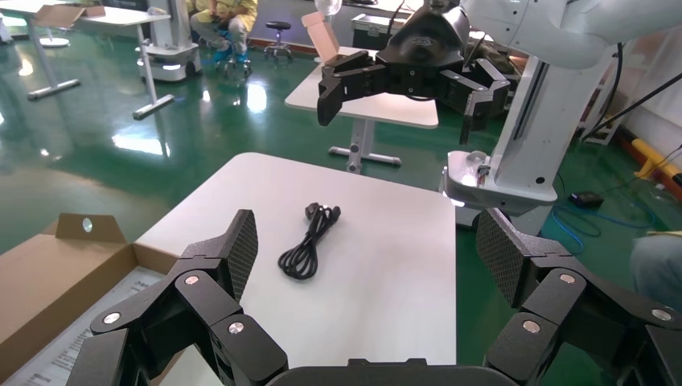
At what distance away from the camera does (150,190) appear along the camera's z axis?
7.228ft

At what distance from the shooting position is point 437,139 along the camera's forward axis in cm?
330.6

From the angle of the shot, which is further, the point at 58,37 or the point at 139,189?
the point at 58,37

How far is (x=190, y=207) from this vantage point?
784mm

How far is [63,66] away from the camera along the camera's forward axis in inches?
161.94

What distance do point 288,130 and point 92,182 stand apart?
4.938 ft

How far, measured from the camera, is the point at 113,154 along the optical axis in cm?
252.3

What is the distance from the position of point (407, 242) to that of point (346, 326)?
0.821 ft

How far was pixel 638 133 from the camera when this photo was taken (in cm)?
336.3

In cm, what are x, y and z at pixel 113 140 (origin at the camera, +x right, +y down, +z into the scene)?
(-177.6, -44.4, 270.3)

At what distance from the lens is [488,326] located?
1.589 metres

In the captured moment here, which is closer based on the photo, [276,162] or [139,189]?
[276,162]

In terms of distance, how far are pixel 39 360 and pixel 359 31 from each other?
4.104 m

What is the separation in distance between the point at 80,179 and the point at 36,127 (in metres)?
1.048

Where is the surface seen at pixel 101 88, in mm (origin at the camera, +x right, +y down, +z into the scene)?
(-2511, -1135, 3625)

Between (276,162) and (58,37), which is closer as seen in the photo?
(276,162)

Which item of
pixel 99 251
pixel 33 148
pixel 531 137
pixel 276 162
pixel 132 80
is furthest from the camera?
pixel 132 80

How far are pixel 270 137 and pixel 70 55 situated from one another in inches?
143.16

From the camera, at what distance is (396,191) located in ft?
2.944

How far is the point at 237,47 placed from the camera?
12.861 ft

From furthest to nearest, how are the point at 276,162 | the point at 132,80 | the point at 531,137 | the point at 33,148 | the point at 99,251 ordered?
the point at 132,80
the point at 33,148
the point at 531,137
the point at 276,162
the point at 99,251

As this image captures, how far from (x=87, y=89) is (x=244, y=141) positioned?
2068 mm

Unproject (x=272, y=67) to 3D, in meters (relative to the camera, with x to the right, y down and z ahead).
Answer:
(-0.939, -1.745, 4.706)
